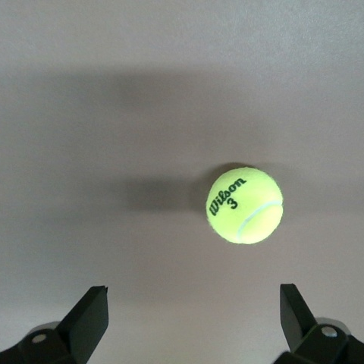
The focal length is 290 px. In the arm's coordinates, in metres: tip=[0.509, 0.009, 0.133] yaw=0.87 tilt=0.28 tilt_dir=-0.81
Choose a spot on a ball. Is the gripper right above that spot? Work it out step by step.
Ball: pixel (244, 205)
Spot straight below the gripper: (205, 190)
Gap right in the picture ~ 0.034 m
Gap up in the picture ~ 0.012 m (as if seen from straight overhead; perspective puts the point's pixel below the landing spot)
Picture right, in the arm's axes = (cos(yaw), sin(yaw)) = (cos(0.87), sin(0.87)) = (0.645, 0.764)
Picture up, in the arm's axes = (-sin(yaw), cos(yaw)) = (-0.764, 0.645)
Move = gap right * picture right + gap up * picture up = 0.034 * (0.645, 0.764) + 0.012 * (-0.764, 0.645) = (0.013, 0.034) m
Goal = tip + move = (0.509, 0.009) + (0.013, 0.034) = (0.522, 0.043) m
Length of the move = sqrt(0.013**2 + 0.034**2) = 0.036 m
Lined up (within 0.02 m)? 0.036 >= 0.02, so no
